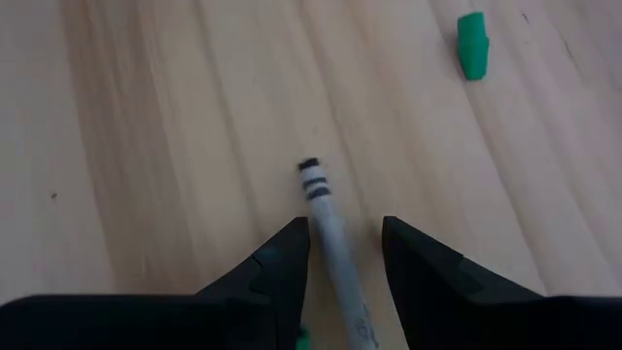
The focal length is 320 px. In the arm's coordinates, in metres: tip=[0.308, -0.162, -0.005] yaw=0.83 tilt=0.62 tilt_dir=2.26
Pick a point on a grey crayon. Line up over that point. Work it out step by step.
Grey crayon: pixel (326, 219)
Spot straight below the gripper: (345, 230)
Gap right in the image ~ -0.007 m
Gap up in the image ~ 0.003 m
Image right, in the arm's axes = (cos(yaw), sin(yaw)) = (cos(0.83), sin(0.83)) = (0.675, 0.738)
Image up, in the arm's axes = (-sin(yaw), cos(yaw)) = (-0.738, 0.675)
Move = gap right * image right + gap up * image up = -0.007 * (0.675, 0.738) + 0.003 * (-0.738, 0.675) = (-0.007, -0.003) m
New position = tip + move = (0.308, -0.162) + (-0.007, -0.003) = (0.301, -0.165) m
Length of the move = sqrt((-0.007)**2 + (-0.003)**2) = 0.008 m
Lined up already (within 0.02 m)? 0.008 < 0.02, so yes
